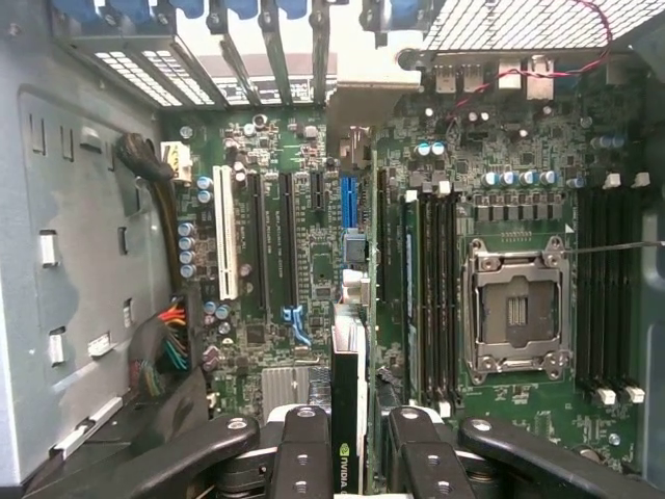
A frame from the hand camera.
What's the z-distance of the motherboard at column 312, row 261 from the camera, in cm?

About 27.9 cm

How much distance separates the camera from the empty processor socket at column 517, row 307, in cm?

About 28.4 cm

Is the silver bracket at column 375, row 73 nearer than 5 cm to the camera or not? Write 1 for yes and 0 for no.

0

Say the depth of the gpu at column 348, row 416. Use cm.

About 12.2 cm

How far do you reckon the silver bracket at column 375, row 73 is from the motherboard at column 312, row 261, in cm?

About 17.8 cm

